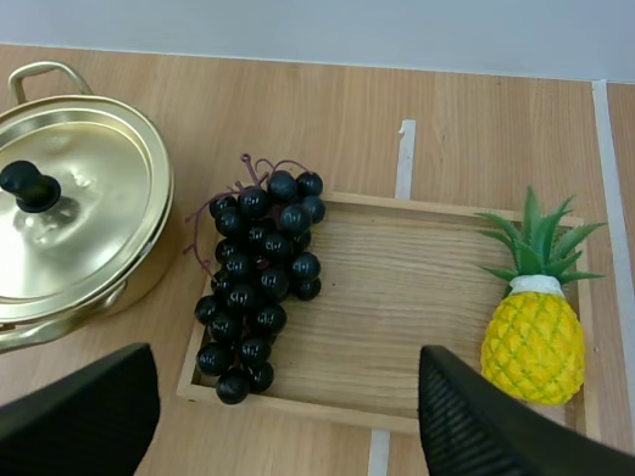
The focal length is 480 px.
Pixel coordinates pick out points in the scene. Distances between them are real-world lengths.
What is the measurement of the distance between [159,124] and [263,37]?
4.86 inches

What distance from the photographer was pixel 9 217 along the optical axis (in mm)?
315

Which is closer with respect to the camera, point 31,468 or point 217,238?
point 31,468

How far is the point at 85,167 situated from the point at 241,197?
0.356ft

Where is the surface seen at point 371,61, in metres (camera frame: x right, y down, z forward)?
(0.050, -0.163, 0.434)

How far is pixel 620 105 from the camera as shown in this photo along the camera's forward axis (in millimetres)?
394

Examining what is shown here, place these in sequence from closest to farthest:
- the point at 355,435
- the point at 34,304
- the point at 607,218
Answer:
the point at 34,304
the point at 355,435
the point at 607,218

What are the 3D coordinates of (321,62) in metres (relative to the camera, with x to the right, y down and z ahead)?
(0.004, -0.165, 0.446)

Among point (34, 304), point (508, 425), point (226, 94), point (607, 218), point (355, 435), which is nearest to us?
point (508, 425)

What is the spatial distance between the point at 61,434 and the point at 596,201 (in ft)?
1.270

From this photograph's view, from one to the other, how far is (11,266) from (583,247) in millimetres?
388

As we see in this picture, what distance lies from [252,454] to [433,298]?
16.0 centimetres

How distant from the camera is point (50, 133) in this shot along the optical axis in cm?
35.1

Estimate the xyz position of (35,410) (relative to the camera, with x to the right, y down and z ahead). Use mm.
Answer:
(-46, 28, 79)

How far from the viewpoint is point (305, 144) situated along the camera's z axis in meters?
0.409

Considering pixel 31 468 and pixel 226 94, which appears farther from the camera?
pixel 226 94

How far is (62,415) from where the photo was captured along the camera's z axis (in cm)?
8.2

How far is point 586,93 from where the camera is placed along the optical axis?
0.402 metres

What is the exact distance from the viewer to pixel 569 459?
6.1 cm

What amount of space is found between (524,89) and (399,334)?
0.252 m

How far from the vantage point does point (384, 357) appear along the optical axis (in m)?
0.320

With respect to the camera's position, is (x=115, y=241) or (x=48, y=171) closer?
(x=115, y=241)

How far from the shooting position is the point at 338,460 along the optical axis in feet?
0.997
